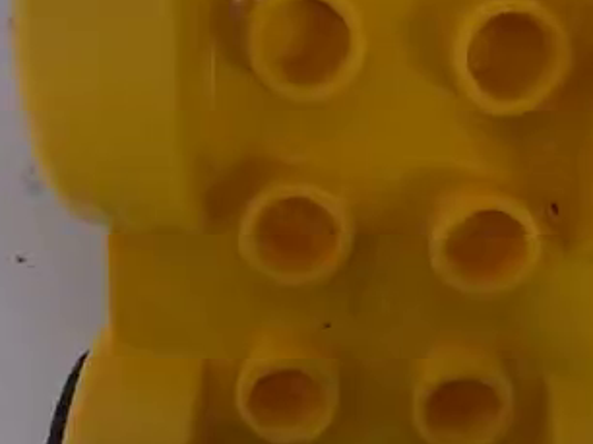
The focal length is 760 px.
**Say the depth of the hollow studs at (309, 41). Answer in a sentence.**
Measured from the camera, the hollow studs at (309, 41) is 6.4 centimetres away.

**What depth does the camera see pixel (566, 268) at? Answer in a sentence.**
The z-distance from the camera to pixel (566, 268) is 7.1 centimetres.

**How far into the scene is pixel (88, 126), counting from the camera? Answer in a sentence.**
From the lens, pixel (88, 126) is about 6.1 centimetres away.

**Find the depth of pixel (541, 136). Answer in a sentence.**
The camera sees pixel (541, 136) at a depth of 6.6 centimetres.

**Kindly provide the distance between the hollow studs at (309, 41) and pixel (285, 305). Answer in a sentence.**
The actual distance between the hollow studs at (309, 41) and pixel (285, 305) is close to 2.6 centimetres.

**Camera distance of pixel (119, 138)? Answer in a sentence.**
Pixel (119, 138) has a depth from the camera of 6.1 centimetres.

